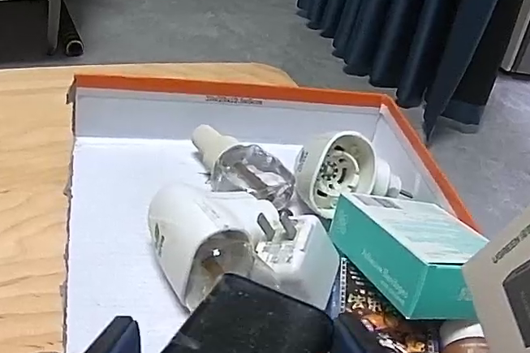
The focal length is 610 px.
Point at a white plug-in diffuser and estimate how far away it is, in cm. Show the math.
Position in the image: (339, 162)
Endpoints: (296, 187), (378, 157)
Size in the image = √((378 - 296)² + (187 - 157)²) = 87 px
Actual size ≈ 5.2 cm
Distance = focal length · actual size / size in the image = 610 · 5.2 / 87 = 36.5 cm
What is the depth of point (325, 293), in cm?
29.4
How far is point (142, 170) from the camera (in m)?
0.395
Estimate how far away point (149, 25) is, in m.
1.488
